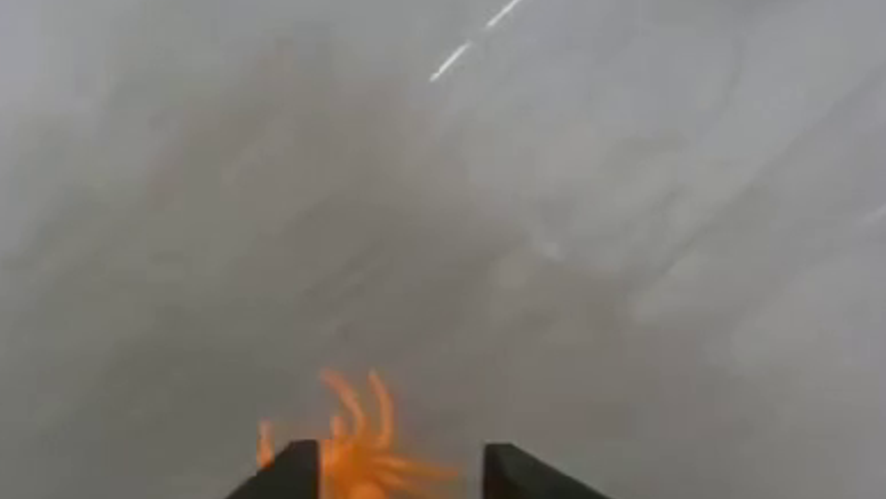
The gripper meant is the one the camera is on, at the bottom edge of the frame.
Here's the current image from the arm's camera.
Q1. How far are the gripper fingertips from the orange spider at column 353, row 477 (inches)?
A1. 0.7 inches.

